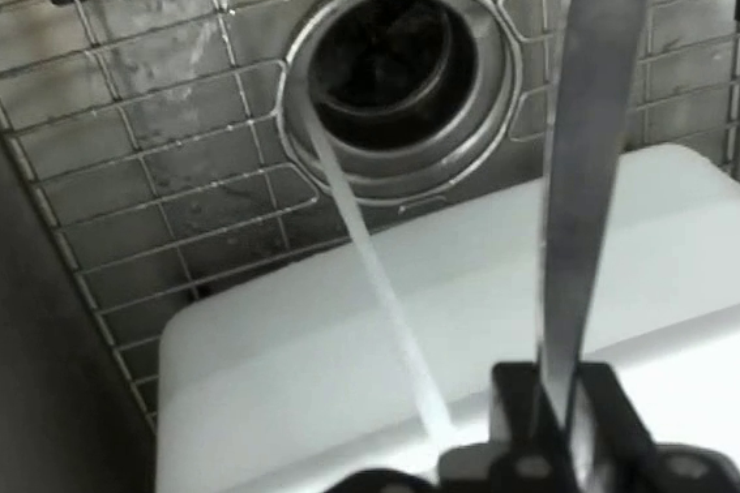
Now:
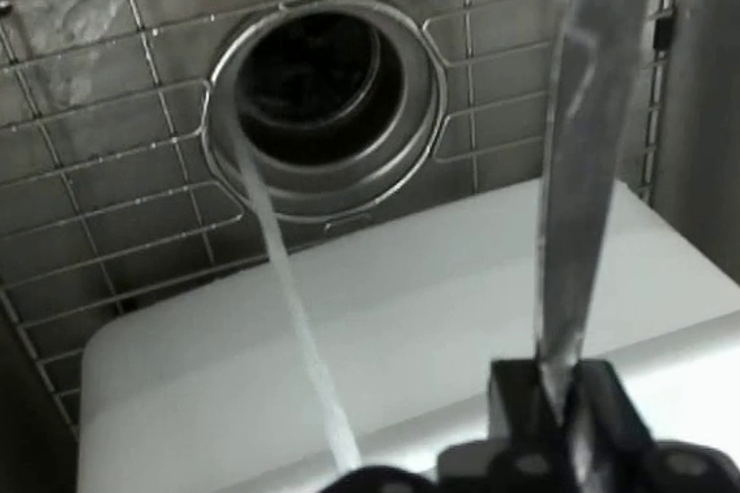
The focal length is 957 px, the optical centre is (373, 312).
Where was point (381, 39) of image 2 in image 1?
[454, 18]
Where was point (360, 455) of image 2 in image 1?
[450, 420]
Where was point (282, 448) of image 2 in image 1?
[364, 418]
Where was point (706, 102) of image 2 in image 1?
out of view
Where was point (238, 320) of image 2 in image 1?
[314, 302]
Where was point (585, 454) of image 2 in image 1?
on the gripper
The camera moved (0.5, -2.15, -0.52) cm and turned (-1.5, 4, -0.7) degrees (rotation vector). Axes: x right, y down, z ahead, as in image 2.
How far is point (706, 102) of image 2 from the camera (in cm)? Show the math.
In image 1: out of view, so can't triangulate
Depth by eye ≈ 49.1 cm
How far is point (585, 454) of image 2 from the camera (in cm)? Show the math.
In image 1: it moves with the camera, so can't triangulate
Depth by eye ≈ 14.3 cm
